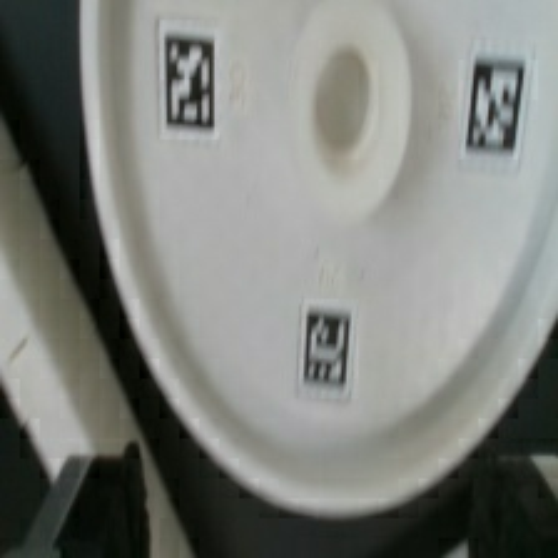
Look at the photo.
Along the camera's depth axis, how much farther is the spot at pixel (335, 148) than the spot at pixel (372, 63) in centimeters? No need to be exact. 2 cm
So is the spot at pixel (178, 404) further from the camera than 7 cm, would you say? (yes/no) Yes
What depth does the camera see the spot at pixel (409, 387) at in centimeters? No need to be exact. 18 cm
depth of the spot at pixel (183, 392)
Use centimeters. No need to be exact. 17 cm
